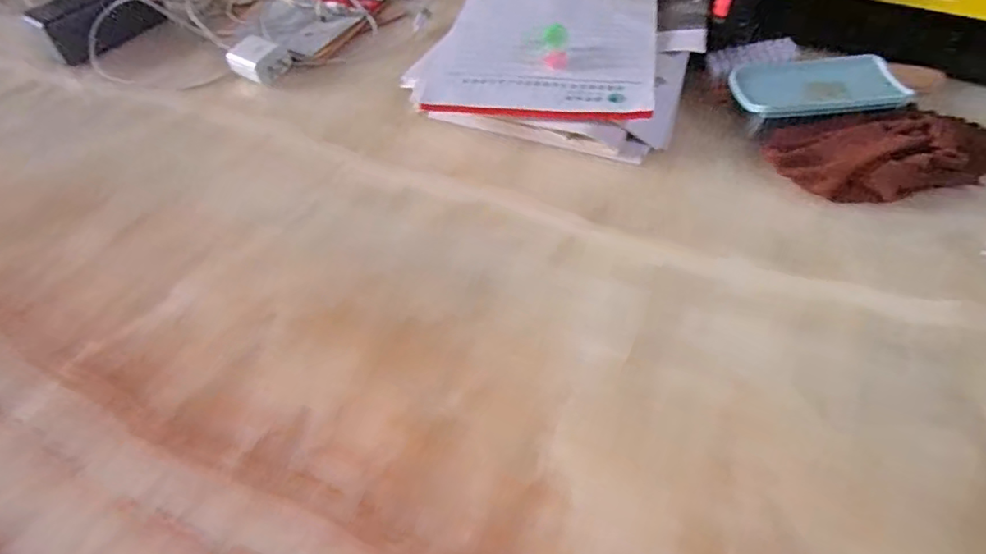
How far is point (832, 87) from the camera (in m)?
0.464
